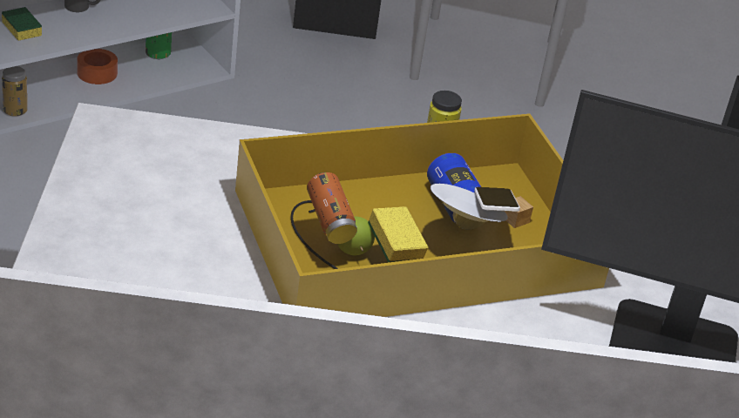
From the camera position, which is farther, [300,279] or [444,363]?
[300,279]

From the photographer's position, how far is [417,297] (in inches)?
100.89

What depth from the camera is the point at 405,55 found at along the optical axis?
4.456 meters

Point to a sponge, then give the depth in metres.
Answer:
[397, 234], 2.605 metres

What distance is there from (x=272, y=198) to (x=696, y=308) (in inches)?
32.18

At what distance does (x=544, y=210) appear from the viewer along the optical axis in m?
2.871

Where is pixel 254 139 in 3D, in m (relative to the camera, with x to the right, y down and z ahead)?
(-0.216, -0.130, 2.737)

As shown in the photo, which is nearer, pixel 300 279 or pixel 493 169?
pixel 300 279

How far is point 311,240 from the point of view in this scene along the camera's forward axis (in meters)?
2.706

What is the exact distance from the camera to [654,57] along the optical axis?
182.25 inches

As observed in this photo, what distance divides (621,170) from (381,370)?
0.690 meters

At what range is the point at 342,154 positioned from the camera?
2.825 meters

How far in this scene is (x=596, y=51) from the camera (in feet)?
15.140

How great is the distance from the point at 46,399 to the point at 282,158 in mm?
902

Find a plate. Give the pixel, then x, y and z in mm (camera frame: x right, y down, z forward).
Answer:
(465, 203), at (179, -11, 2714)

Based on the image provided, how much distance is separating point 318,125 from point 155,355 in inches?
86.60

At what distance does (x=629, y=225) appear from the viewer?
247.9 cm

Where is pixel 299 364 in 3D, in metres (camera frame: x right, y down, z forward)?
(-0.093, 0.206, 1.938)
